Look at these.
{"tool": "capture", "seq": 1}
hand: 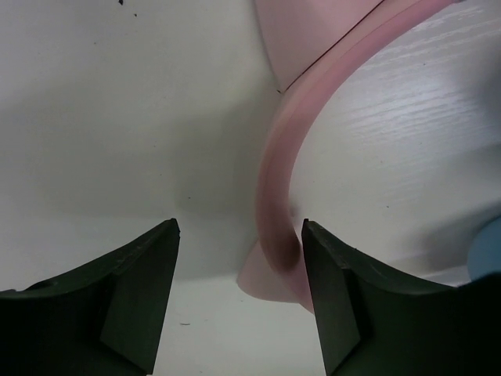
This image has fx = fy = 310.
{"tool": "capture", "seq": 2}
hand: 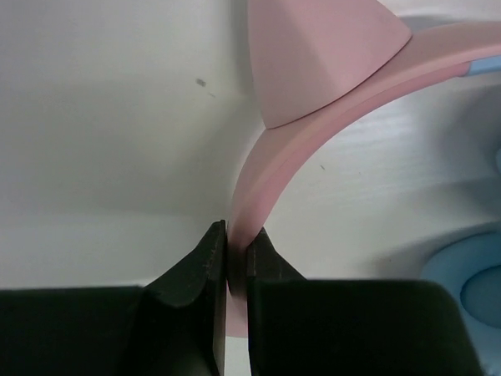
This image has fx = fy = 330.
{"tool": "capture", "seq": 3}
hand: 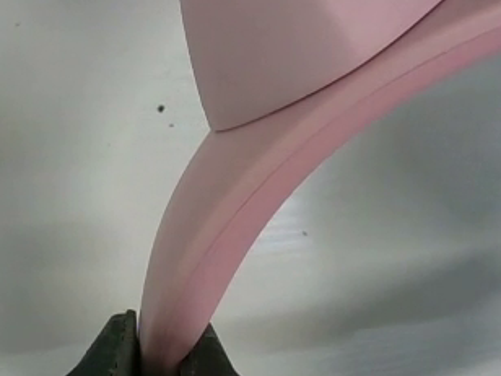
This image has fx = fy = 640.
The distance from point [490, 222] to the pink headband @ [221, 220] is 15.9 cm.
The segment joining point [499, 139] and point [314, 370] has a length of 10.3 cm.
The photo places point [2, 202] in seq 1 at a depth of 15.1 cm.
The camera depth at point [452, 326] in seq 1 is 4.4 cm.
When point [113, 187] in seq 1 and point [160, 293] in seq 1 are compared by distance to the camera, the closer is point [160, 293] in seq 1.
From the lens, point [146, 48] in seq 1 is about 11.3 cm away.
